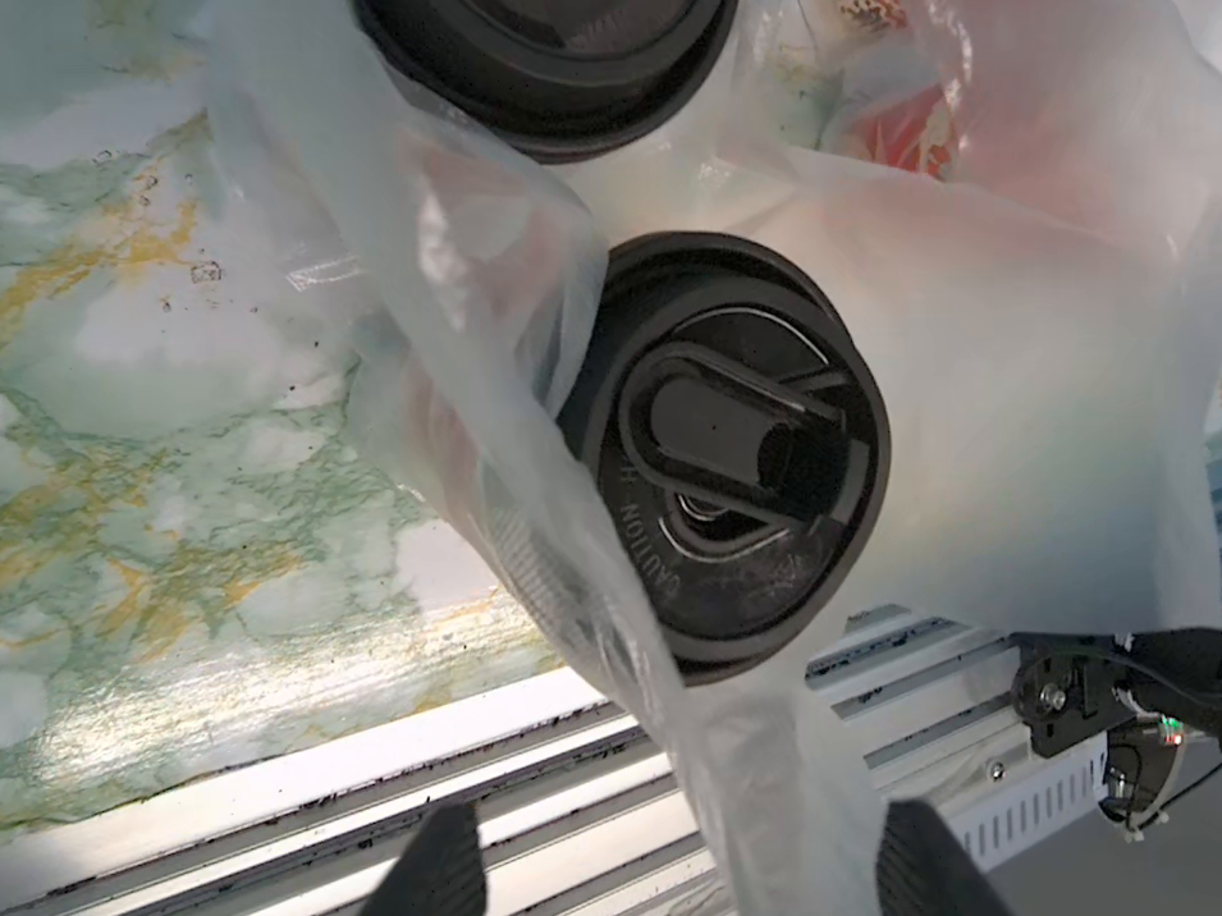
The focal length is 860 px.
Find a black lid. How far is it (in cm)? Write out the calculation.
Pixel: (723, 422)
Edge pixels: (636, 241), (818, 609)
Span in pixels = sqrt((818 - 636)^2 + (609 - 241)^2) = 411 px
Real span: about 8.2 cm
Depth = focal length * real span / span in pixels = 860 * 8.2 / 411 = 17.2 cm
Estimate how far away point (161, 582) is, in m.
0.28
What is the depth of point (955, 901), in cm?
7.8
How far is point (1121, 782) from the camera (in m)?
0.51
